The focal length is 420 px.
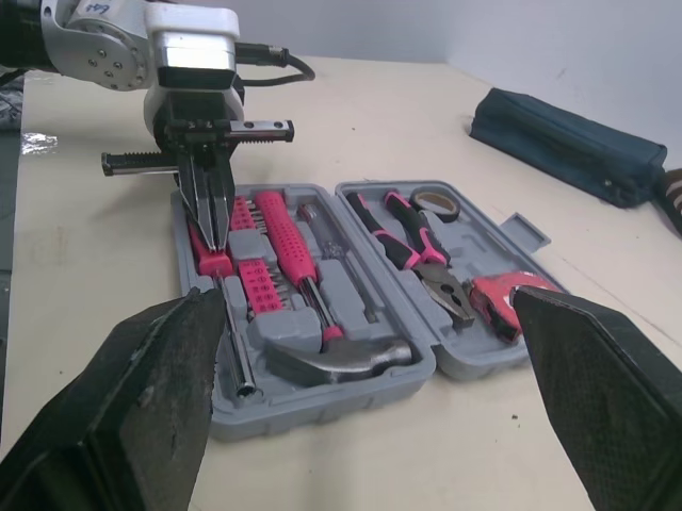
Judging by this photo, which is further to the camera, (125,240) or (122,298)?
(125,240)

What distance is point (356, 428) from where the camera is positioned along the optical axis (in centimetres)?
19.9

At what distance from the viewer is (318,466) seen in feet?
0.60

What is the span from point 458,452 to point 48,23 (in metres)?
0.36

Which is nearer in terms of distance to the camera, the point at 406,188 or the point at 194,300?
the point at 194,300

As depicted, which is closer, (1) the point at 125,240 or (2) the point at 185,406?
(2) the point at 185,406

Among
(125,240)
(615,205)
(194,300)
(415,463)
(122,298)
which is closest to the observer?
(194,300)

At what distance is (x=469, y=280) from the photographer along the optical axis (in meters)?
0.29

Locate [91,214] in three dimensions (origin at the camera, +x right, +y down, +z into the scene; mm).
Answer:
(-177, -26, 289)

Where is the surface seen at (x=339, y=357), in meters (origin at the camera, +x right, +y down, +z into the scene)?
(-0.003, 0.054, 0.213)

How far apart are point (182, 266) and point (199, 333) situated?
17.4 centimetres

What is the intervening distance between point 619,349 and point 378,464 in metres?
0.15

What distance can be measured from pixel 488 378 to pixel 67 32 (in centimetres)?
34.4

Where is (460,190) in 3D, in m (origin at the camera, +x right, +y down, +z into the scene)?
(0.123, -0.066, 0.445)

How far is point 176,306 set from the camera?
0.261 ft

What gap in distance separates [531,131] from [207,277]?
1.568ft

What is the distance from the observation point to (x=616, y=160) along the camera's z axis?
1.599 ft

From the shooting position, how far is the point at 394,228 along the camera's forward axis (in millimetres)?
328

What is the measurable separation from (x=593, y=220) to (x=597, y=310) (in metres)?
0.45

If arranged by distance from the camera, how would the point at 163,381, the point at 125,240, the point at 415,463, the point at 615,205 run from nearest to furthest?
1. the point at 163,381
2. the point at 415,463
3. the point at 125,240
4. the point at 615,205

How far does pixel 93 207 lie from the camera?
11.63 inches

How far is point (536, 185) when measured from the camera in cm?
50.2

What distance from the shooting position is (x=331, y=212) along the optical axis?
316 millimetres
